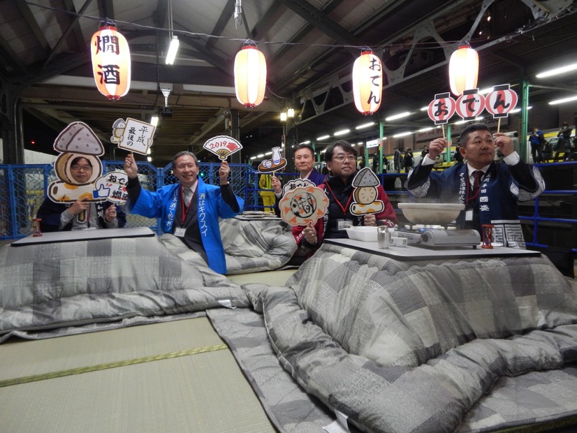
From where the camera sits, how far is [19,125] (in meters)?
8.92

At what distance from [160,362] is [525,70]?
7283 mm

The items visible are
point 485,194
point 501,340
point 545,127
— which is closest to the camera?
point 501,340

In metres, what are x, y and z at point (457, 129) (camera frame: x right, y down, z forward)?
(5.82, -2.99, 12.16)

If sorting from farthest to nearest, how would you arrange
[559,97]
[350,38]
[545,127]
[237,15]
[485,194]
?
1. [545,127]
2. [559,97]
3. [350,38]
4. [237,15]
5. [485,194]

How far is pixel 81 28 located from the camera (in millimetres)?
7648

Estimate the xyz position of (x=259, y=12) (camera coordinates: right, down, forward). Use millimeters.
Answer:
(-610, -4299, 7449)

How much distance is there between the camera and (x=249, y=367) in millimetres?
1569

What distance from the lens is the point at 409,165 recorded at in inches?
463

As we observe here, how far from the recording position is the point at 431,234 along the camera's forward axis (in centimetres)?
170

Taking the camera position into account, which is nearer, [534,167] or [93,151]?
[534,167]

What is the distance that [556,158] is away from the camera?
7.44 meters

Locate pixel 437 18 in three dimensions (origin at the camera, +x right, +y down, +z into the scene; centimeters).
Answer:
(257, -341, 610)

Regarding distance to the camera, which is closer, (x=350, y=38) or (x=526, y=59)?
(x=526, y=59)

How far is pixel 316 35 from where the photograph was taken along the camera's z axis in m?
7.44

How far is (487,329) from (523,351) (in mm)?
147

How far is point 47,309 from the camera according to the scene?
2.04 meters

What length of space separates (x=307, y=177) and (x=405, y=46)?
478 cm

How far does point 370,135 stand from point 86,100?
896 centimetres

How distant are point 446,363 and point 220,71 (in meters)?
10.1

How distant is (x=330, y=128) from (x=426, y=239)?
10995 mm

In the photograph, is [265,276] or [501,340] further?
[265,276]

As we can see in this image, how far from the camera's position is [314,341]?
5.15ft
